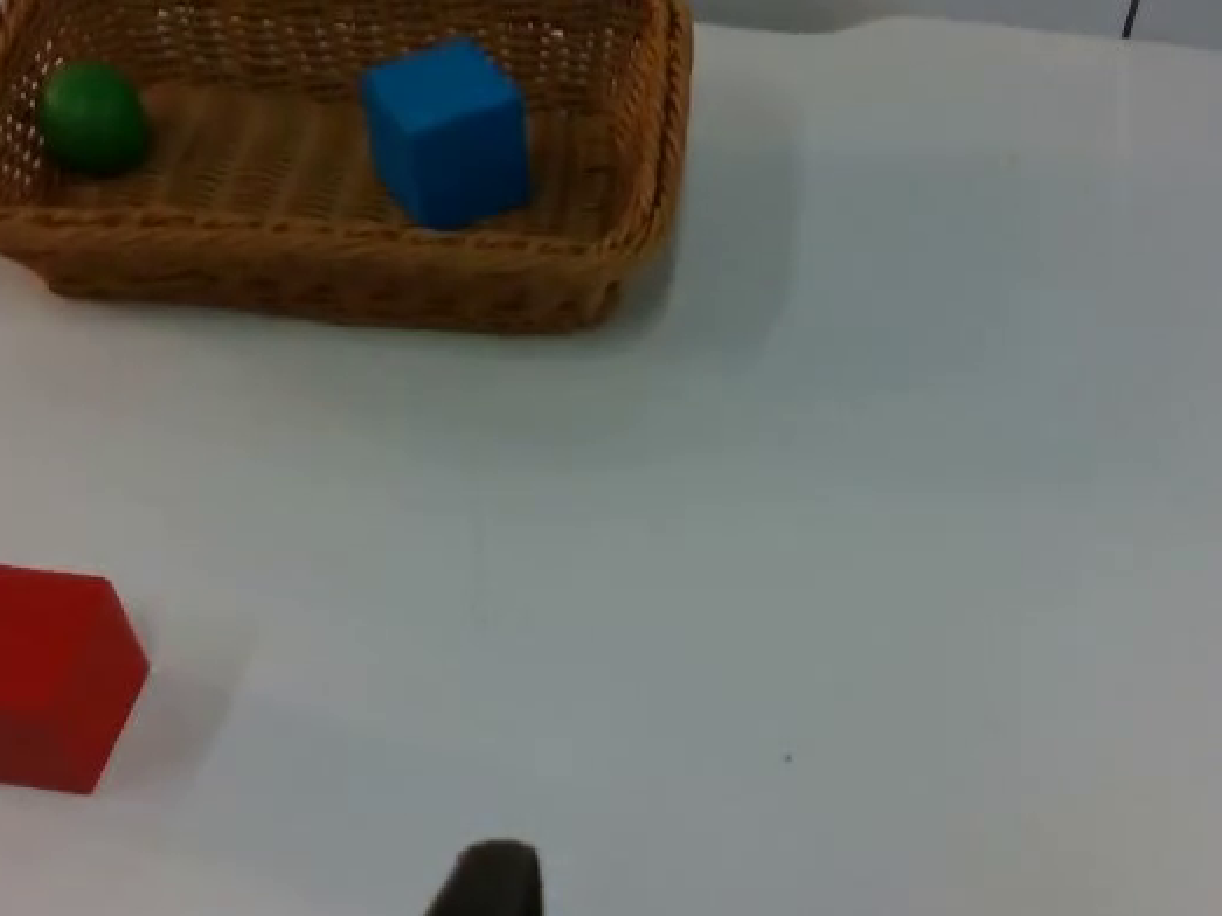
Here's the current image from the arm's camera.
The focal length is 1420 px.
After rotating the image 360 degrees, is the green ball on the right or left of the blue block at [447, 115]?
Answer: left
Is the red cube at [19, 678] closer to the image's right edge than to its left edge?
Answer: no
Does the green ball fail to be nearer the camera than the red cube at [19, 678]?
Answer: yes
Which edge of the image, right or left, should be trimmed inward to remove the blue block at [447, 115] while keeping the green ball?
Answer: right
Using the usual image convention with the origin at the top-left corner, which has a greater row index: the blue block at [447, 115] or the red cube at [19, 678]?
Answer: the red cube
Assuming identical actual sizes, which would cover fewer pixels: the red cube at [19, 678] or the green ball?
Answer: the green ball
